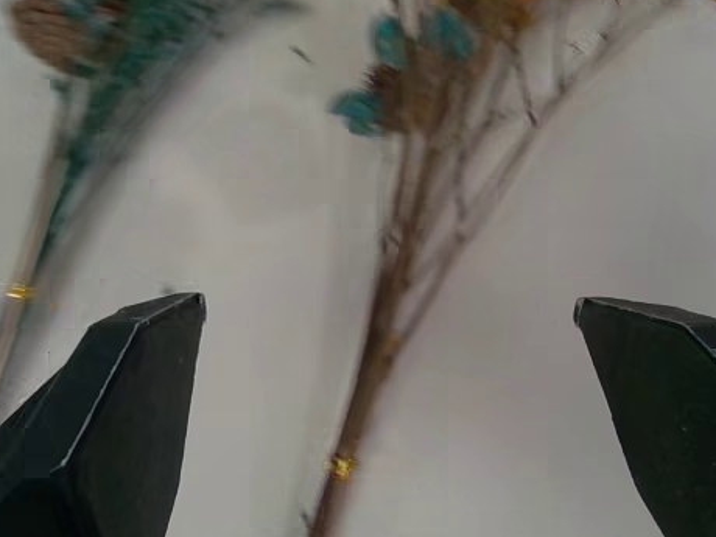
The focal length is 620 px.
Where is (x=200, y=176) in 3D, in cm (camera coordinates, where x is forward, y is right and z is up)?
(20.3, -5.3, 3.1)

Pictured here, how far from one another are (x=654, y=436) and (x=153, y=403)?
67 millimetres

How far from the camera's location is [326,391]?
190 millimetres

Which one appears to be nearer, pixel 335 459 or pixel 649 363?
pixel 649 363

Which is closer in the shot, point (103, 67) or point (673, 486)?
point (673, 486)

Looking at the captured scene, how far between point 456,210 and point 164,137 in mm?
101

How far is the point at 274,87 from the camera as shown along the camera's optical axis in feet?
0.692

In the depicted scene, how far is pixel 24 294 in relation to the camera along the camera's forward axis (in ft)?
0.621

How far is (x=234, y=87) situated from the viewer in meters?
0.210

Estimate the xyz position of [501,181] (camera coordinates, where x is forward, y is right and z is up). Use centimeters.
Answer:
(20.7, 4.8, 2.9)

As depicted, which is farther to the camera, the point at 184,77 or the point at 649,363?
the point at 184,77

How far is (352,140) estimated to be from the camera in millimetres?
209

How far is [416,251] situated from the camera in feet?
0.663

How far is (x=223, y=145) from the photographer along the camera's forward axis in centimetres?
20.6

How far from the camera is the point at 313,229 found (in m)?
0.202

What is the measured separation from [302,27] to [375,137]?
0.161ft

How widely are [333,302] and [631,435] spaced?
0.118 m

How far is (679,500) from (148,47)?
0.636 feet

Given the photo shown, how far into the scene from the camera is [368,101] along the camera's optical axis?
0.208 m

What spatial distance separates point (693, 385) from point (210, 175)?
163 millimetres

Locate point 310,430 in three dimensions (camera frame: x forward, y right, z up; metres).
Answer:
(0.187, -0.015, -0.049)
